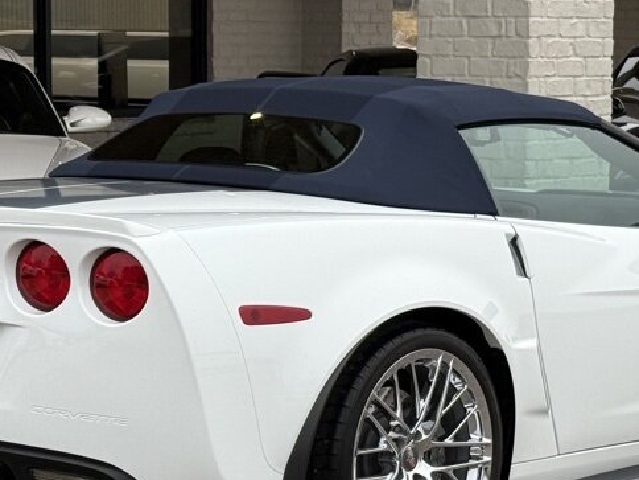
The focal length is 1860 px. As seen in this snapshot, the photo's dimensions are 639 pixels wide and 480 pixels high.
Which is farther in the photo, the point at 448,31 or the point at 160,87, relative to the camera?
the point at 160,87

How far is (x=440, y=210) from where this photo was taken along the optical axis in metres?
4.93

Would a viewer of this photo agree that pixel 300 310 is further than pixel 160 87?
No

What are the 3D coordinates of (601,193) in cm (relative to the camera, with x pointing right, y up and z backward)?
(82, 13, -539)

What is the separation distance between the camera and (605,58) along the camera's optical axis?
8.82 meters

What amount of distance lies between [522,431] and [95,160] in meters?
1.55

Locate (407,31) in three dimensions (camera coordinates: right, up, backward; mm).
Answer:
(2982, 7072, -63479)

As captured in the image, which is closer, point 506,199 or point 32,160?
point 506,199

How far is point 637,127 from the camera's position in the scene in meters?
13.0

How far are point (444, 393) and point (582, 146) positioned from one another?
3.71 feet

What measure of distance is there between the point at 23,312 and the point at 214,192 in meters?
0.74

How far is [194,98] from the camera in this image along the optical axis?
5.65m

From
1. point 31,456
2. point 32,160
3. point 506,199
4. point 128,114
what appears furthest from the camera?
point 128,114

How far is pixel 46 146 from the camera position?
28.5 feet

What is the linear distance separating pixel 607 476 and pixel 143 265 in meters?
1.74

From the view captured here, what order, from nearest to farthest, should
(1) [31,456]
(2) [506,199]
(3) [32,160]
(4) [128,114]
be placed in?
(1) [31,456] → (2) [506,199] → (3) [32,160] → (4) [128,114]

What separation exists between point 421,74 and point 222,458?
15.1 feet

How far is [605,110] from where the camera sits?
885cm

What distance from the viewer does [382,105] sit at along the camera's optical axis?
5134 millimetres

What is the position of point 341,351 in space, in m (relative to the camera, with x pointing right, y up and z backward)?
(0.05, -0.26, -4.40)

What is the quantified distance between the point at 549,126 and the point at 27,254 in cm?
176

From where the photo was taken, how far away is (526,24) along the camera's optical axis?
8.35 metres

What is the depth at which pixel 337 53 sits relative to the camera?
677 inches
